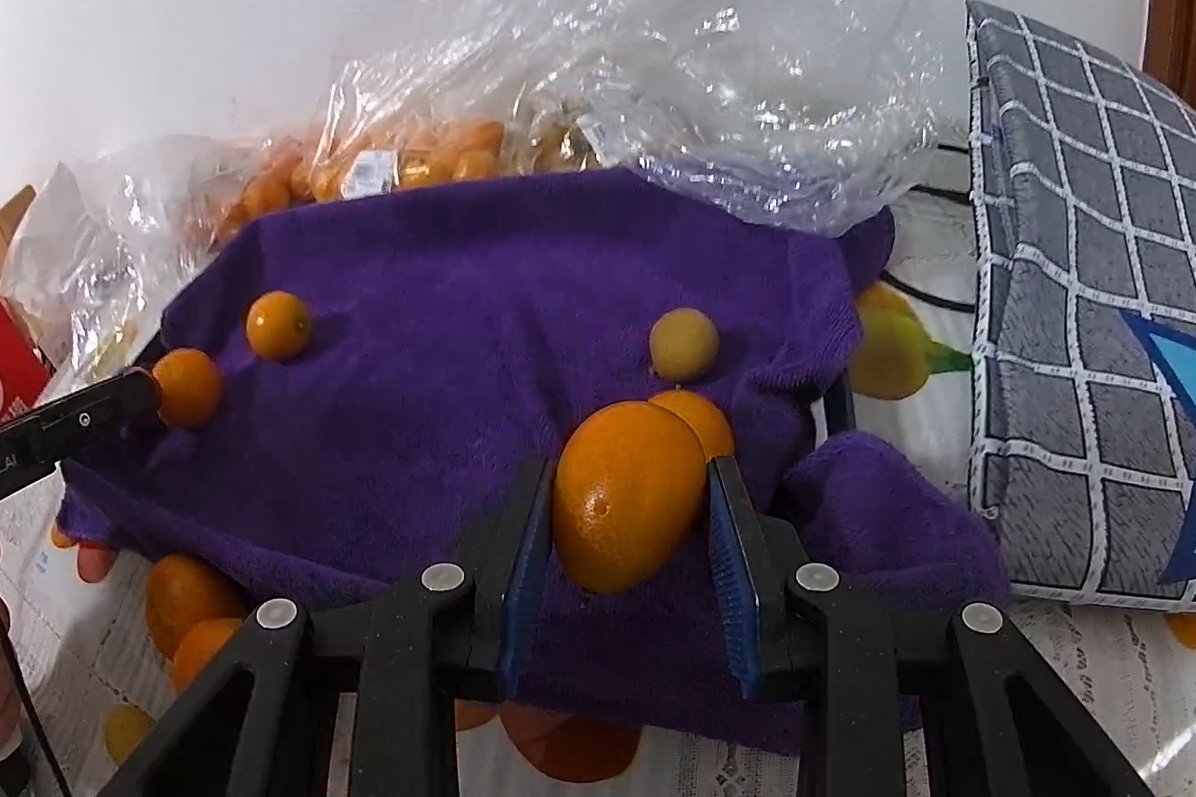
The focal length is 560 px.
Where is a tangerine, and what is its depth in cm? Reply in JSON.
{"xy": [280, 324], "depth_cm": 22.3}
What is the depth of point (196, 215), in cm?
32.5
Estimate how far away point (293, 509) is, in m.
0.17
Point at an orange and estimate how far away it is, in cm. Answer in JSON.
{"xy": [631, 467], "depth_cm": 10.5}
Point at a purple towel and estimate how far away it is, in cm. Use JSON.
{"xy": [480, 316], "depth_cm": 23.9}
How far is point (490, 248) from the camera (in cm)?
27.2
